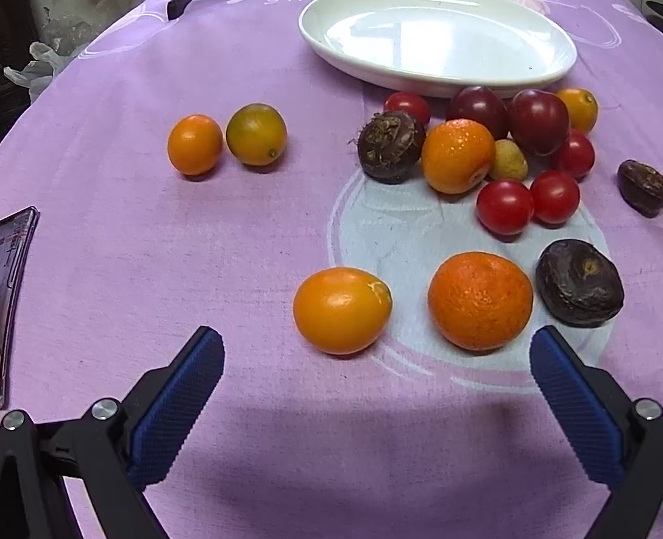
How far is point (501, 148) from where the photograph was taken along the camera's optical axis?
189 millimetres

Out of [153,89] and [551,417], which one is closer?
[551,417]

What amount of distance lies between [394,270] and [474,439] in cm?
8.8

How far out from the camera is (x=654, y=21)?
71.8 centimetres

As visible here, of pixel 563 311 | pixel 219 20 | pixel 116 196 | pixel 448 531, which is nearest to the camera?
pixel 448 531

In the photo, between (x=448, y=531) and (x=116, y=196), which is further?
(x=116, y=196)

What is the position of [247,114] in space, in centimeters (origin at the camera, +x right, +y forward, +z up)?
(-5.3, 20.8, 9.1)

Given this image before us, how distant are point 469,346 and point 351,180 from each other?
12.0 cm

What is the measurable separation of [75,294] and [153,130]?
0.146 metres

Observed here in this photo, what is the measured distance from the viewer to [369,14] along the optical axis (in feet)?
1.075

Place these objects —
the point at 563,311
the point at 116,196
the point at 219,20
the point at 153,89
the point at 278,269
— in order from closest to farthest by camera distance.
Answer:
the point at 563,311 → the point at 278,269 → the point at 116,196 → the point at 153,89 → the point at 219,20

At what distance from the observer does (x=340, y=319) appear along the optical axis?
141 millimetres

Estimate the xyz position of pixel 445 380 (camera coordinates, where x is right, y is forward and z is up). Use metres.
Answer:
(0.047, 0.149, -0.048)

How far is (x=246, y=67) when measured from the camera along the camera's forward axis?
0.298 metres

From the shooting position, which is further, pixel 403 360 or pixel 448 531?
pixel 403 360

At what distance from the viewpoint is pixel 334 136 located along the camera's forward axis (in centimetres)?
23.8

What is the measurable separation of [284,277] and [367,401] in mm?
73

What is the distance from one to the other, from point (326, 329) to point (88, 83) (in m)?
0.404

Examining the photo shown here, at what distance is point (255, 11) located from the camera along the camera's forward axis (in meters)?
0.372

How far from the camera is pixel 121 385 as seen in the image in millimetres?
160

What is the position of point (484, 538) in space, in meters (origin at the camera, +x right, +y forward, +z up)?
(0.055, 0.111, -0.110)

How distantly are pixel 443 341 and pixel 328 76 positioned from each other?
230mm

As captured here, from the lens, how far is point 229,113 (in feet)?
0.861
